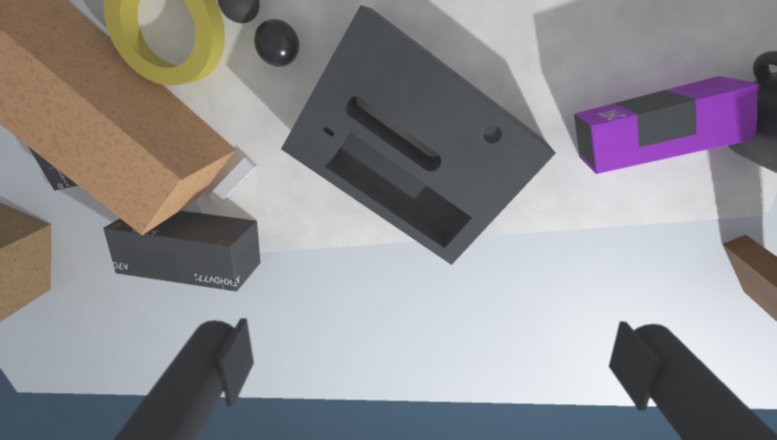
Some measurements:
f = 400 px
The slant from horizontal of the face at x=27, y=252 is 90 deg.
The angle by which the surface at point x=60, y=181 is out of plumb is 90 deg.
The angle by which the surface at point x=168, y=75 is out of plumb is 90 deg.
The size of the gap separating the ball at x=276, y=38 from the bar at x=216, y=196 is 110 mm.
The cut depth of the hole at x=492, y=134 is 4 mm.
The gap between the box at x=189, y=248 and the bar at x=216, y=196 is 18 mm.
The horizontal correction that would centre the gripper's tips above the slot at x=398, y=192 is 75 mm.
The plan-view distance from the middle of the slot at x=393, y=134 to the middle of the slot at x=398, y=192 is 56 mm.
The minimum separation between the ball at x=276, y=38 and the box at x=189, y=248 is 185 mm.
